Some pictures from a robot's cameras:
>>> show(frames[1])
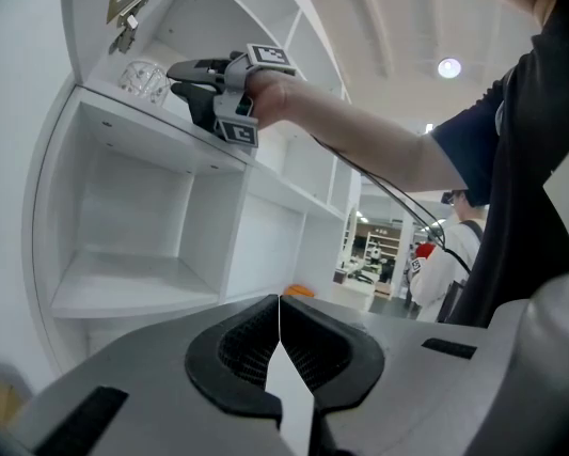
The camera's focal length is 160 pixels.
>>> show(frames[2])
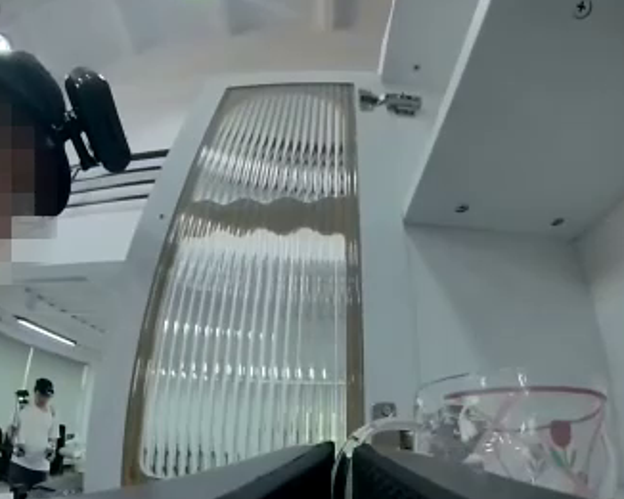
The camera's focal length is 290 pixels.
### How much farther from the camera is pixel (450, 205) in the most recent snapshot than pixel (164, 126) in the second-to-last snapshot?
12.4 cm

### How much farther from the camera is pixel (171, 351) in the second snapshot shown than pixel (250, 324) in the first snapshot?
16.5 cm

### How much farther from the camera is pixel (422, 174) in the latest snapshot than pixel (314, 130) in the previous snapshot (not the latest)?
3.6 cm

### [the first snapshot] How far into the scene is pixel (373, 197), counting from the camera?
Roughly 397.6 cm

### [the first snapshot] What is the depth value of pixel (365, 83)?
Roughly 344.5 cm

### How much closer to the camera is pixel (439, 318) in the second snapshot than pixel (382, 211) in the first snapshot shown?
364.4 cm

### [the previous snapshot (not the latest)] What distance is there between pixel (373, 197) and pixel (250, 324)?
Roughly 464.3 cm

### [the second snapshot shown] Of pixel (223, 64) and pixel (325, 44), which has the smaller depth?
Pixel (223, 64)

